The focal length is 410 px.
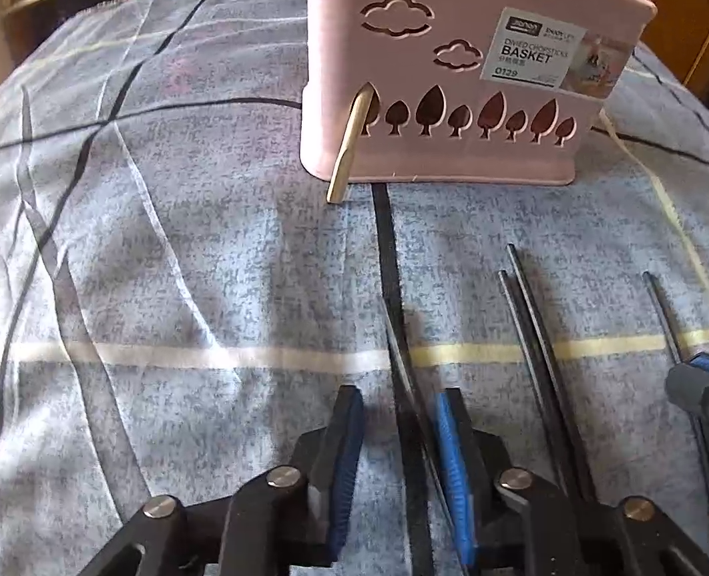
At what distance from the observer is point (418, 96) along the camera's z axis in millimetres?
155

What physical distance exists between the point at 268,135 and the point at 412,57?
90 millimetres

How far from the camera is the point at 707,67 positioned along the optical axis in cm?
103.5

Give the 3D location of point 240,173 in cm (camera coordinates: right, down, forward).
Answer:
(-5.4, -5.2, 18.1)

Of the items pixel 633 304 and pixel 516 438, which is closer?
pixel 516 438

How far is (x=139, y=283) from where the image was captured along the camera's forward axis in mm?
147

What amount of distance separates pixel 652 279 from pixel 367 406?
14.7 cm

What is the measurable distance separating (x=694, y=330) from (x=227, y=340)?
0.663ft

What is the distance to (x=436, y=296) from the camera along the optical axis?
0.150 m

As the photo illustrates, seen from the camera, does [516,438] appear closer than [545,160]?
Yes

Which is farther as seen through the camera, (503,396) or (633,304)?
(633,304)

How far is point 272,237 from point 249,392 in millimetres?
62

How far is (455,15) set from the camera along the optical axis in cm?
12.2

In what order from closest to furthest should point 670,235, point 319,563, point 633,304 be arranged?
point 319,563, point 633,304, point 670,235

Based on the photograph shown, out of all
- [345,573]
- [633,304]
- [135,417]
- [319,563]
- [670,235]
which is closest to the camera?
[319,563]

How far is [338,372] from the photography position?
0.132 meters

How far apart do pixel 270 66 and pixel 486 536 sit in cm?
27.3

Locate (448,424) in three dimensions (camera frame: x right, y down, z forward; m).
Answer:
(0.024, 0.036, 0.101)

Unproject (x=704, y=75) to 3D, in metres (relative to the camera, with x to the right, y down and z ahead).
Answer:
(1.435, -0.925, 1.074)

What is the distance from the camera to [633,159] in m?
0.212

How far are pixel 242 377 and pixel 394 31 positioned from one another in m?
0.132

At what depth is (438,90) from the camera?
15.2 centimetres

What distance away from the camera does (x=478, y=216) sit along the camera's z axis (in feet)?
0.567
